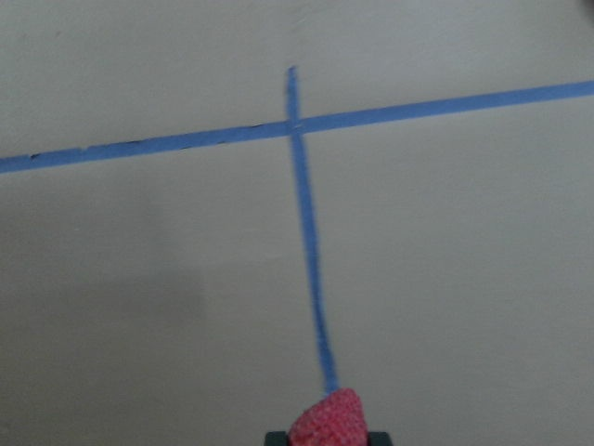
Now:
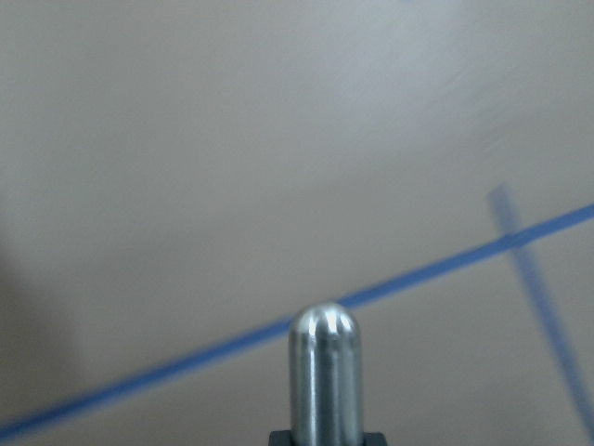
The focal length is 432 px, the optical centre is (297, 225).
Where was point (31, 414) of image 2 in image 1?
out of view
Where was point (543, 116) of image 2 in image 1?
out of view
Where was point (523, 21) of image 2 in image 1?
out of view
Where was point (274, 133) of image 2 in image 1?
out of view
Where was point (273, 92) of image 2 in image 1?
out of view
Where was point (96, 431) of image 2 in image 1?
out of view
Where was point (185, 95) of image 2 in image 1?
out of view
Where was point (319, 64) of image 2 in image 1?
out of view
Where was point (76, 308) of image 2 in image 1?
out of view
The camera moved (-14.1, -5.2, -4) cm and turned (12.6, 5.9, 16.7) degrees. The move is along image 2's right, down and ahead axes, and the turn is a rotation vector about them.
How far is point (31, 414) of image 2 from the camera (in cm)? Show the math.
Match in image 1: out of view, so can't triangulate
Depth by eye: about 28.2 cm
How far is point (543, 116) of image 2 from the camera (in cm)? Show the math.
Match in image 1: out of view, so can't triangulate
Depth by eye: about 36.3 cm
